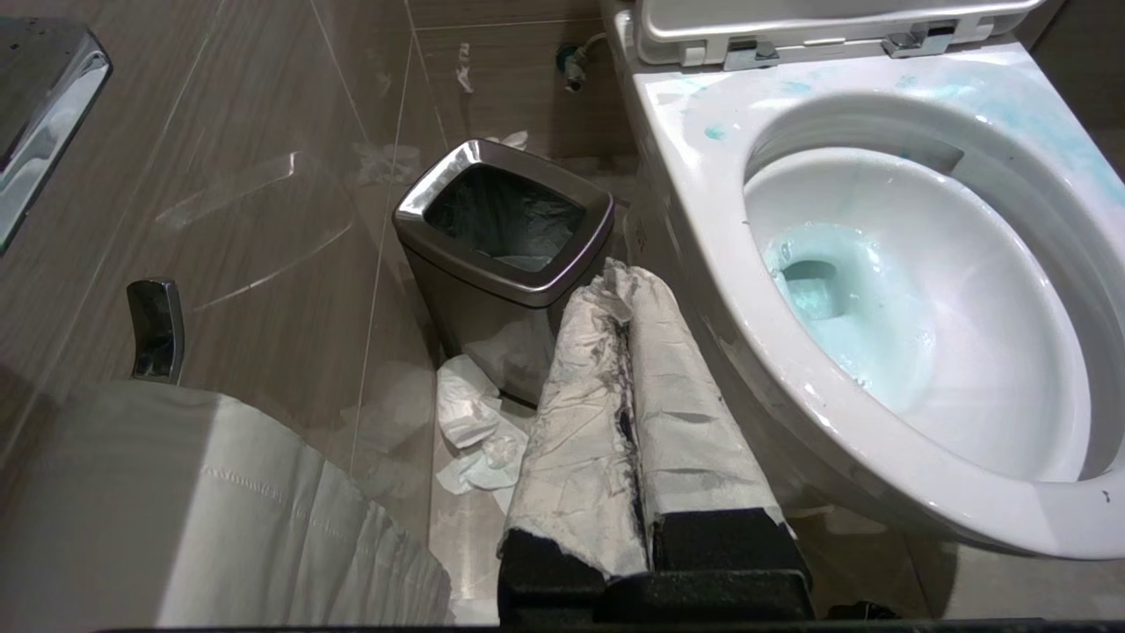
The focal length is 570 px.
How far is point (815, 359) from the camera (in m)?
0.402
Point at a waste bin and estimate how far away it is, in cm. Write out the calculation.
Position in the image: (502, 218)
Endpoints: (445, 349), (537, 157)
Span in pixels = sqrt((537 - 445)^2 + (349 - 157)^2) = 213 px
Physical span ≈ 29.9 cm
Depth = focal length * physical span / span in pixels = 570 * 29.9 / 213 = 80.0 cm
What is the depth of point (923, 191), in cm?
60.9
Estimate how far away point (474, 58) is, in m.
0.977
